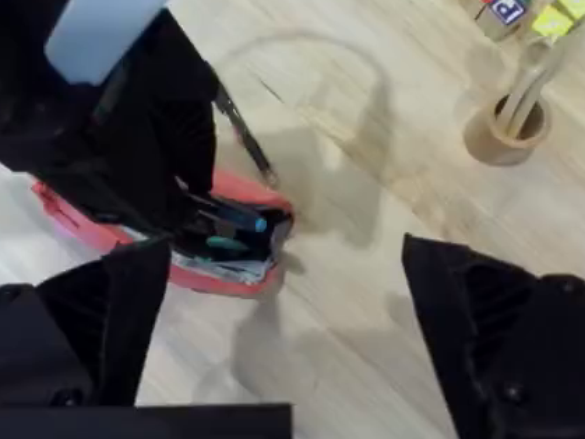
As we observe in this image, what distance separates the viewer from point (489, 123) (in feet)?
1.477

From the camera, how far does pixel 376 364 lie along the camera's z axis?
0.471 meters

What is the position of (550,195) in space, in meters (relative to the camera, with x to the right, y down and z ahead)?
(0.250, -0.024, 0.499)

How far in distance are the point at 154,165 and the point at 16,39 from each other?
0.243ft

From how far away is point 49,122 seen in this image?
176 millimetres

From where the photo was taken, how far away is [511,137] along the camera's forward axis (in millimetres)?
449

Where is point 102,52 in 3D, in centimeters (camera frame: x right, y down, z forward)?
(-6.1, -5.3, 16.1)

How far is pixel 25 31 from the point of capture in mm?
167

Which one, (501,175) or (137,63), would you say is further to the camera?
(501,175)

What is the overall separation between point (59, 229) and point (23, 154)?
32.3 cm

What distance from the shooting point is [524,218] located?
0.495 metres

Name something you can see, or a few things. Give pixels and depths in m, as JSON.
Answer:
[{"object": "bag", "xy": [190, 260], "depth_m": 0.417}, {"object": "stick cup", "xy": [507, 123], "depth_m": 0.457}]

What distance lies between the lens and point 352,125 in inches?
19.93

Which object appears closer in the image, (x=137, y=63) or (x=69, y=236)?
(x=137, y=63)

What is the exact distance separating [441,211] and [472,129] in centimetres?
8.2

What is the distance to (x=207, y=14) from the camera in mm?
522

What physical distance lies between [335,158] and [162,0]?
0.370 meters

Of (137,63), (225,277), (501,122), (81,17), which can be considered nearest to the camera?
(81,17)
